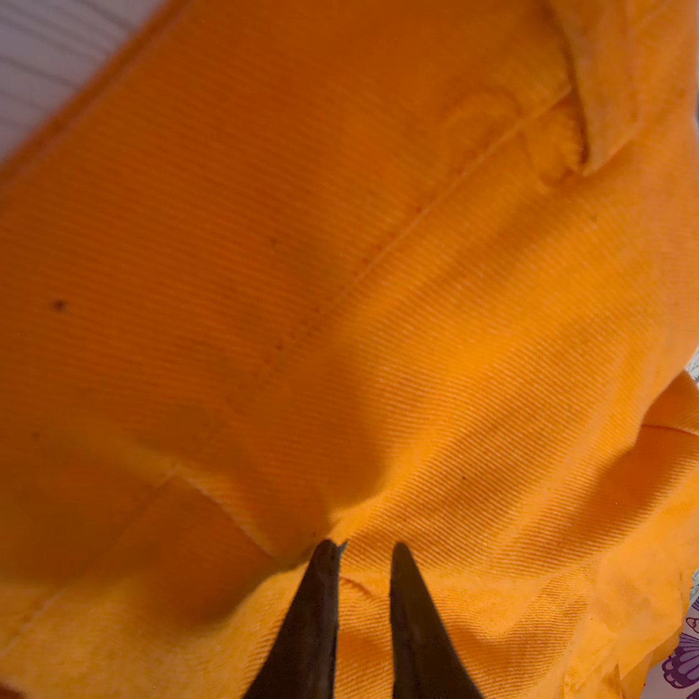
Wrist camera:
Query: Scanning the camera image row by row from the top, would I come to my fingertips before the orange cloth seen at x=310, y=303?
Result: No.
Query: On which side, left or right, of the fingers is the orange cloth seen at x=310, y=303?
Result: Left for the orange cloth seen at x=310, y=303.
